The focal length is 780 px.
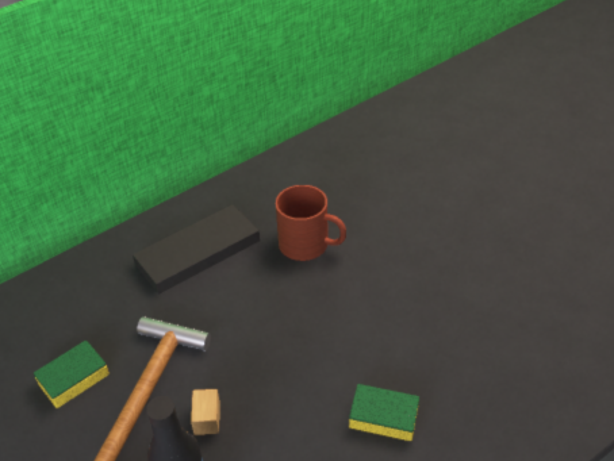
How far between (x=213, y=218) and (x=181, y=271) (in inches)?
4.99

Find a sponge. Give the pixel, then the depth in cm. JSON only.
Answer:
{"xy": [384, 411], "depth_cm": 104.6}

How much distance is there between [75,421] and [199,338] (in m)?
0.210

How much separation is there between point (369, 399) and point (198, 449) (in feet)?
0.900

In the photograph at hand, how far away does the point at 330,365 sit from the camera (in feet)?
3.725

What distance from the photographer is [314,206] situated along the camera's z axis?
130.2 cm

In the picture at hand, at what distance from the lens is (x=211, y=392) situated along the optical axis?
3.497 feet

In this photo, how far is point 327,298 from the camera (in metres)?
1.228

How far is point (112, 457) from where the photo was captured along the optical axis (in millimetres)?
1014

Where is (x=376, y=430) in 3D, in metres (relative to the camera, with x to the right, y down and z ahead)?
(0.093, 0.268, 1.047)

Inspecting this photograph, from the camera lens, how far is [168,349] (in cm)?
113.6

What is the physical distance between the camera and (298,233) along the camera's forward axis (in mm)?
1243

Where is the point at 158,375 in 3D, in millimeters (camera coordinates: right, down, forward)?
(-213, 209, 1111)

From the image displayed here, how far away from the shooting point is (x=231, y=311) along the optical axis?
121.3cm

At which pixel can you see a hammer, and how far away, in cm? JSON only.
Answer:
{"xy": [141, 394], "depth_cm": 107.9}

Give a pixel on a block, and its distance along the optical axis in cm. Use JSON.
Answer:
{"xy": [204, 411], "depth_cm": 104.4}
